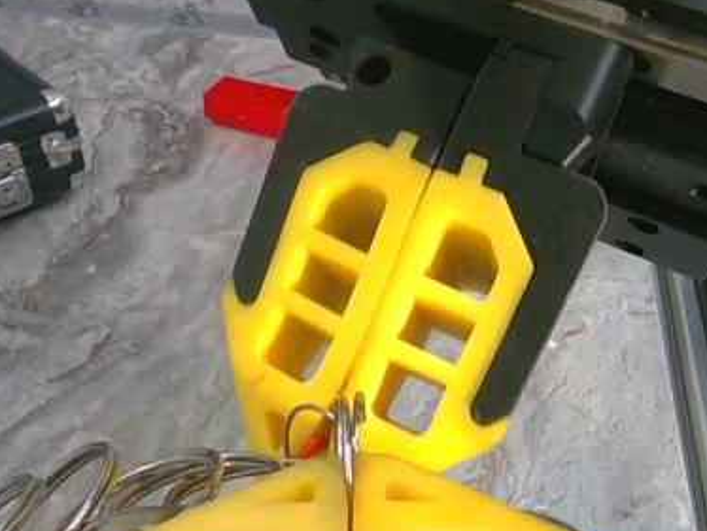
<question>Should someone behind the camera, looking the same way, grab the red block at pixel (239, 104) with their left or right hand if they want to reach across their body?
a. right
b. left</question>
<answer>a</answer>
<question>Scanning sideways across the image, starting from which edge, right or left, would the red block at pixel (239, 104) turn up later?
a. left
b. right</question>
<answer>b</answer>
